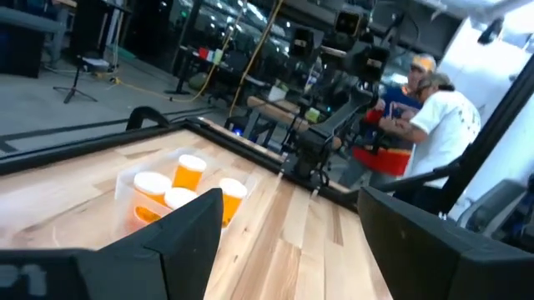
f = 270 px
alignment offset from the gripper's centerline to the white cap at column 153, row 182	Left 15 cm, down 9 cm
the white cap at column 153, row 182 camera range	33 cm
